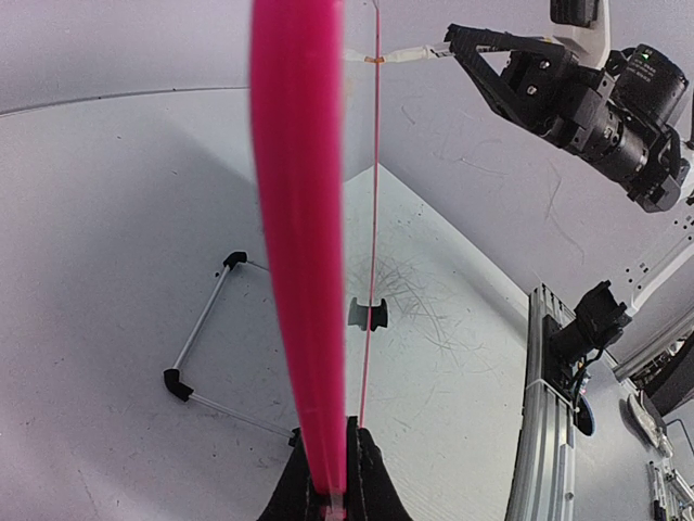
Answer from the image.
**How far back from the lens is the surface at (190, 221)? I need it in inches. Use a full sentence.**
The camera is separated from the surface at (190, 221) by 13.9 inches.

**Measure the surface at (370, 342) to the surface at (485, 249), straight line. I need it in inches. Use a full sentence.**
In the real scene, the surface at (370, 342) and the surface at (485, 249) are separated by 18.2 inches, point to point.

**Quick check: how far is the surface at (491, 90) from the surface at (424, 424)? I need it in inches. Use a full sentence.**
The Euclidean distance from the surface at (491, 90) to the surface at (424, 424) measures 11.8 inches.

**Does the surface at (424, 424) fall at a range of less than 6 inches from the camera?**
No

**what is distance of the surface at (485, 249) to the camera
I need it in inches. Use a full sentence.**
The z-distance from the camera to the surface at (485, 249) is 28.8 inches.

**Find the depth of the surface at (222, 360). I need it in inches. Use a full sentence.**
The distance from the camera to the surface at (222, 360) is 10.6 inches.

